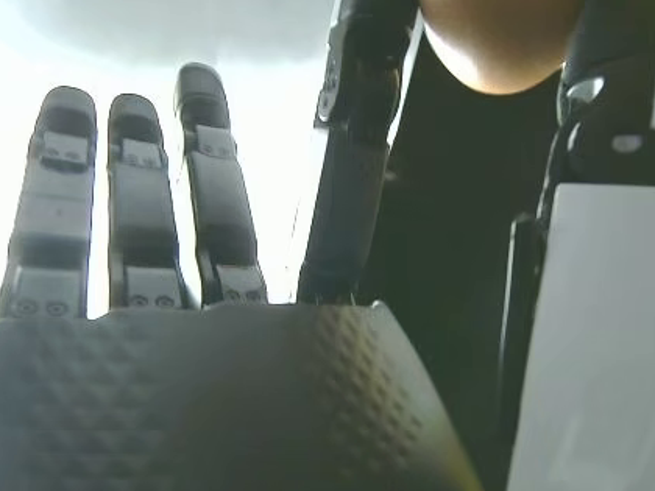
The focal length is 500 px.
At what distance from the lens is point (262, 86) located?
0.421 m

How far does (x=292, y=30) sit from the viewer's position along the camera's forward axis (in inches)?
16.75

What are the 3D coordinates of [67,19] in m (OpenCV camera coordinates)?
(-0.160, -0.139, 0.308)

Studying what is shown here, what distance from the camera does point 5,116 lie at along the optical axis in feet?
0.980

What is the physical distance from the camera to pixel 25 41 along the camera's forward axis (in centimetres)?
29.5

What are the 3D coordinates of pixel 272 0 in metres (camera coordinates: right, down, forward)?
(-0.044, -0.196, 0.403)

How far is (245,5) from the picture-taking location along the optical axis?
0.388 meters

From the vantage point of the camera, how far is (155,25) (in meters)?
0.345

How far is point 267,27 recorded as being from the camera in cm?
40.8

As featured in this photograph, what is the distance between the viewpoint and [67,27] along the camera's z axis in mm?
309

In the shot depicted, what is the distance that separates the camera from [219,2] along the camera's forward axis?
373 millimetres
